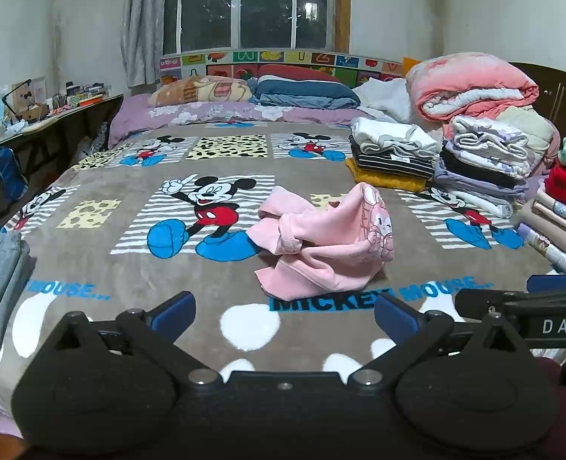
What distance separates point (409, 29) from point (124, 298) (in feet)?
7.341

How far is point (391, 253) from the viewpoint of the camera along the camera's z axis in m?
0.348

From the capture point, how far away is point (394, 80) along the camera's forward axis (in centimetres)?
144.7

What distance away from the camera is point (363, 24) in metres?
1.476

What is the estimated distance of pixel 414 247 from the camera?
0.452 m

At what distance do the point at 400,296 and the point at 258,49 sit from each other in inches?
68.70

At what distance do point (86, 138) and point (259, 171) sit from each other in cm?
160.1

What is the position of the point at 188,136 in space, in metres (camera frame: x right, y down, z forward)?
(-0.402, -0.398, 1.089)

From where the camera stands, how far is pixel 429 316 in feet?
0.289

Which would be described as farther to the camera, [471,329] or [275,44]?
[275,44]

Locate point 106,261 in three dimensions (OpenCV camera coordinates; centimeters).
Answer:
(-29.3, 5.3, 39.5)

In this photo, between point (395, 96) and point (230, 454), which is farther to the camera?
point (395, 96)

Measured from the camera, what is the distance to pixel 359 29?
1.502 meters

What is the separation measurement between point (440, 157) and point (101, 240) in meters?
0.818

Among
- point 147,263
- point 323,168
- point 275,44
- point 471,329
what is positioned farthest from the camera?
point 275,44

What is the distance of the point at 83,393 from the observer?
0.044 metres

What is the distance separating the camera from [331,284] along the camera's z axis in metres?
0.337

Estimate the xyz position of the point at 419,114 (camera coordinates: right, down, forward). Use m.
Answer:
(0.552, -0.471, 0.964)

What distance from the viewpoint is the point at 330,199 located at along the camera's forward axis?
0.594 meters

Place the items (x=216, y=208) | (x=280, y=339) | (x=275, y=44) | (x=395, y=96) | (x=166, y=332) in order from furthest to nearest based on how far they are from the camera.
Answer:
(x=275, y=44), (x=395, y=96), (x=216, y=208), (x=280, y=339), (x=166, y=332)

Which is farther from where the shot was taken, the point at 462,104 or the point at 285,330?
the point at 462,104

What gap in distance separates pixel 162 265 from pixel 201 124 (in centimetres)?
108.0

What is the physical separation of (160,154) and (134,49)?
1.129 m
